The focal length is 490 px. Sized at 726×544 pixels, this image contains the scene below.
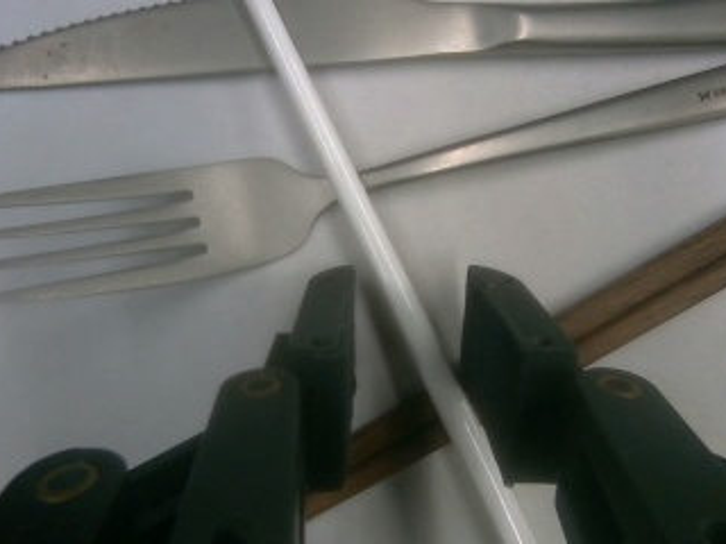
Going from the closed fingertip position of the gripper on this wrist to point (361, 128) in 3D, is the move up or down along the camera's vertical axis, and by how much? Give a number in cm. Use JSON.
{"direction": "up", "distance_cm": 3.9}

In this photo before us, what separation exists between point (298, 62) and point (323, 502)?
97 mm

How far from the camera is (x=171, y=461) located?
63 millimetres

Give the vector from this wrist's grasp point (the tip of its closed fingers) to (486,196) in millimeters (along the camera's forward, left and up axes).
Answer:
(3, -20, 24)

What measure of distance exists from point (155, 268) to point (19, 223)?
0.03 m

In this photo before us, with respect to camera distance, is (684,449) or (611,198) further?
(611,198)

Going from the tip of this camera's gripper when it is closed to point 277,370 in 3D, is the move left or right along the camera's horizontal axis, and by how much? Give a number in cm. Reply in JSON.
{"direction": "left", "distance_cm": 2.1}

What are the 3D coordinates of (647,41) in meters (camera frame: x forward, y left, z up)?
(0.117, -0.068, 0.055)

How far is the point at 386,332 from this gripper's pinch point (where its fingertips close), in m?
0.008

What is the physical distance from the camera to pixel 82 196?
10.4 cm

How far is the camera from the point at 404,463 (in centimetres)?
10.9

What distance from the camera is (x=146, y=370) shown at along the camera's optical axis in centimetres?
10.6

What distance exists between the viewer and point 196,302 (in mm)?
107

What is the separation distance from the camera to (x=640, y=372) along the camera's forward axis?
0.391 ft

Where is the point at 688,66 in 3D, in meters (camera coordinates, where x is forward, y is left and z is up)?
(0.120, -0.080, 0.051)

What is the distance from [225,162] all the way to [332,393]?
6.2 centimetres

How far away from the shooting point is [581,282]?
0.12 metres

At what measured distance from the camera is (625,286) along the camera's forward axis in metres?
0.12

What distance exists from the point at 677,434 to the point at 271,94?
0.10 metres

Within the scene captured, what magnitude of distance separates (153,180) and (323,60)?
0.04 metres

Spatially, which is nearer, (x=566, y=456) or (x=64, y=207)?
(x=566, y=456)

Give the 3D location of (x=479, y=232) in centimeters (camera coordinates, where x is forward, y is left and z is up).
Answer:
(11.5, -2.7, 0.9)

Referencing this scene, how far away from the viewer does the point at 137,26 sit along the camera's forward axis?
0.350 ft

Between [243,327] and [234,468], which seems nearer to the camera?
[234,468]

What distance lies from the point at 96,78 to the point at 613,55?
0.388 feet
